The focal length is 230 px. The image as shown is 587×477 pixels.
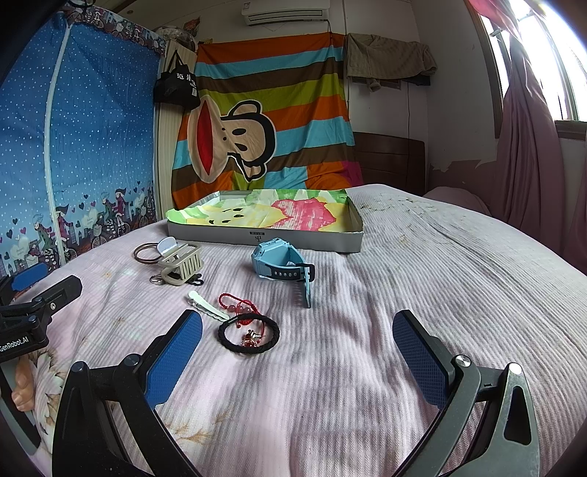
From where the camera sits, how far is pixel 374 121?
1554mm

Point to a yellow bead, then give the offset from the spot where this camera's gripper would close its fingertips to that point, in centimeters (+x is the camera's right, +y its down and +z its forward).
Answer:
(144, 252), offset (-23.8, -2.8, 16.9)

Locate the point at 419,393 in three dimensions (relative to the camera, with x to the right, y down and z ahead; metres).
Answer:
(0.090, 0.106, 0.119)

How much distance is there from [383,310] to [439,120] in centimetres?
184.6

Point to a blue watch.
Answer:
(286,262)

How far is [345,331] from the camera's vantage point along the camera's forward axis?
0.191 metres

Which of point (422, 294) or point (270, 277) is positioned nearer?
point (422, 294)

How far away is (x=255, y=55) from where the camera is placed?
1346mm

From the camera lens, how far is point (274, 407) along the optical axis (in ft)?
0.413

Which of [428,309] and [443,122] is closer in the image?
[428,309]

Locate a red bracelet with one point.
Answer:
(237, 305)

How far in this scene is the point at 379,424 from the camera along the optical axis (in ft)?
0.347

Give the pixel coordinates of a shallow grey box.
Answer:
[264, 237]

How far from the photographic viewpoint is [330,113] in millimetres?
1467

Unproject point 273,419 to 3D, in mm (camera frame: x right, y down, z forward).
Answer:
(-14, 114, 117)

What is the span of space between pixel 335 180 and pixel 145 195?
1154 millimetres

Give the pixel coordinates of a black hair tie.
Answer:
(248,335)

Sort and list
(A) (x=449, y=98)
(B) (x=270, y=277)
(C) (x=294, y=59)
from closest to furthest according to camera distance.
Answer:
1. (B) (x=270, y=277)
2. (A) (x=449, y=98)
3. (C) (x=294, y=59)

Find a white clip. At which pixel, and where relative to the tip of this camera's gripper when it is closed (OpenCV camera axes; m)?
(207, 306), offset (-0.095, 0.028, 0.097)

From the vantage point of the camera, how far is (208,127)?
1.375 metres

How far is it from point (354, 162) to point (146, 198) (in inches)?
56.33

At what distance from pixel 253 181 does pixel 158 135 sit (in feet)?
2.448

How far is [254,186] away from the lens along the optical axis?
1412 millimetres
